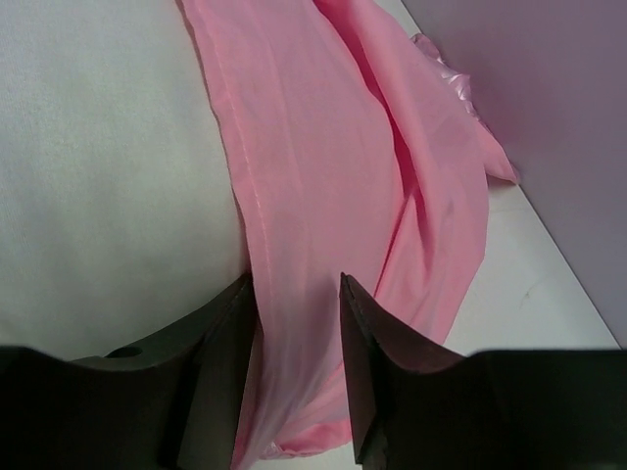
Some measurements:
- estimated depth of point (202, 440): 0.077 metres
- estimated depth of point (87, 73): 0.108 metres
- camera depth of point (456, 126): 0.311 metres
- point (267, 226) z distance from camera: 0.135 metres
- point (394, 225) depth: 0.220 metres
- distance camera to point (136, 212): 0.112 metres
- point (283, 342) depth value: 0.142 metres
